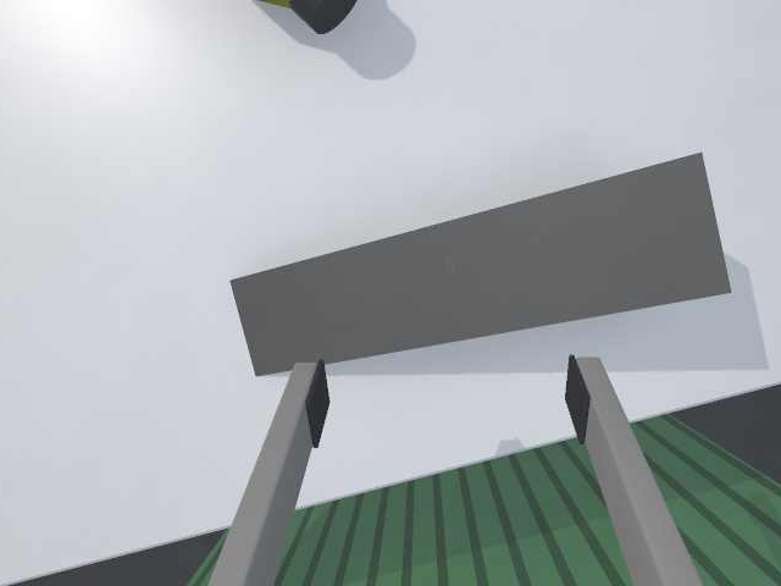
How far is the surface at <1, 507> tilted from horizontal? around 0°
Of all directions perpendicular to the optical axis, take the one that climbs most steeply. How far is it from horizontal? around 5°
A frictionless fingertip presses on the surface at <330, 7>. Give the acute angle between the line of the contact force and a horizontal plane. around 0°
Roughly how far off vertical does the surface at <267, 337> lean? around 68°
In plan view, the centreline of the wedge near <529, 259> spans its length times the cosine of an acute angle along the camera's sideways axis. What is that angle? around 14°
